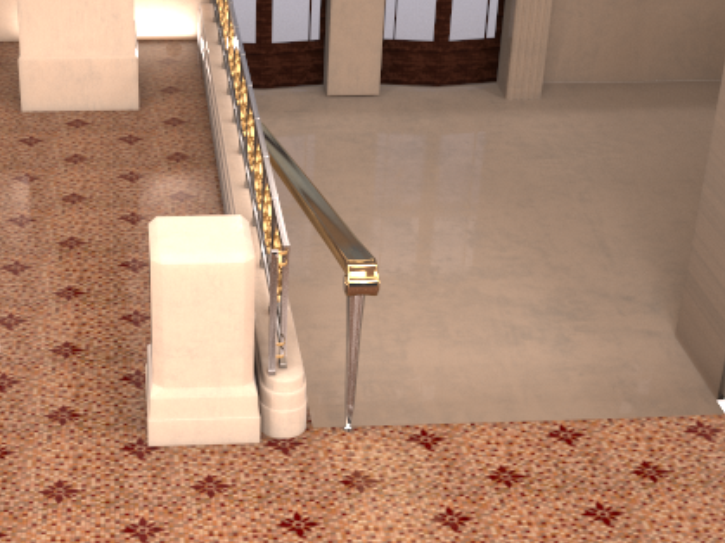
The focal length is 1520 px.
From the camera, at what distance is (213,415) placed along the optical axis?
591 cm

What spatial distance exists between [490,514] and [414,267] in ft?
28.3

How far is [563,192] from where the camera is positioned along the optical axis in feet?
52.2

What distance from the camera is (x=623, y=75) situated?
19.0 metres

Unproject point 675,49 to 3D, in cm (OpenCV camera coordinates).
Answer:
(374, -264, 1894)

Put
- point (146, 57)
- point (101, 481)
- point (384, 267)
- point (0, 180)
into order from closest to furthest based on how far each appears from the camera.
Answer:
point (101, 481) → point (0, 180) → point (146, 57) → point (384, 267)

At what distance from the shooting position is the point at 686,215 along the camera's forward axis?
612 inches

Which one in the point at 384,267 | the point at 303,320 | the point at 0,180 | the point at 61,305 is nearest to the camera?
the point at 61,305

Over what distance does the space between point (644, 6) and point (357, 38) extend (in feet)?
11.5

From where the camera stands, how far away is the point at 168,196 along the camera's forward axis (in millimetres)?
8081

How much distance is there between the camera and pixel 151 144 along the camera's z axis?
8715mm

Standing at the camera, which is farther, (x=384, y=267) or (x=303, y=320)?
(x=384, y=267)

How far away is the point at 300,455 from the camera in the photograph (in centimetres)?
592

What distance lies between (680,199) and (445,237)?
2678 mm

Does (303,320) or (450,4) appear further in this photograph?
(450,4)

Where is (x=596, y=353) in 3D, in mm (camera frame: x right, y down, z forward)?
(1944, 697, 12914)

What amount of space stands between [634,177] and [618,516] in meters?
11.0

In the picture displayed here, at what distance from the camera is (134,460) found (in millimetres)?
5826

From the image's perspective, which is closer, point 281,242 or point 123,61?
point 281,242

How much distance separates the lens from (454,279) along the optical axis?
1403cm

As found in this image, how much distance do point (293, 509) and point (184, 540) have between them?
0.45 metres

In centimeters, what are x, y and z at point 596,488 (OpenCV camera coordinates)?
(89, 83, 583)

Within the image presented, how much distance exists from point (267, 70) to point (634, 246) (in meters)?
5.37
